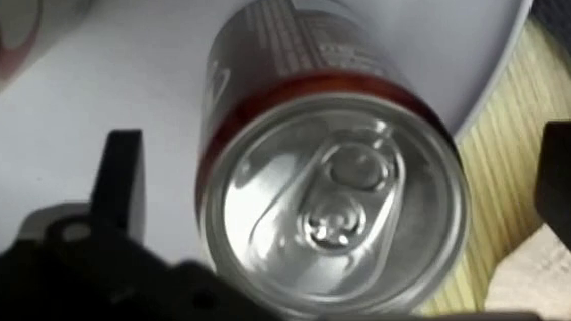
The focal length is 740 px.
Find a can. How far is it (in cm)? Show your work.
Location: (329, 172)
Edges: (200, 156), (458, 156)
Apparent size = 458 - 200 = 258 px
Actual size ≈ 5.1 cm
Distance = focal length · actual size / apparent size = 740 · 5.1 / 258 = 14.6 cm
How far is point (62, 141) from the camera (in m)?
0.258
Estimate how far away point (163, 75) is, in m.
0.250
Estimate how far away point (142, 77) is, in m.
0.251
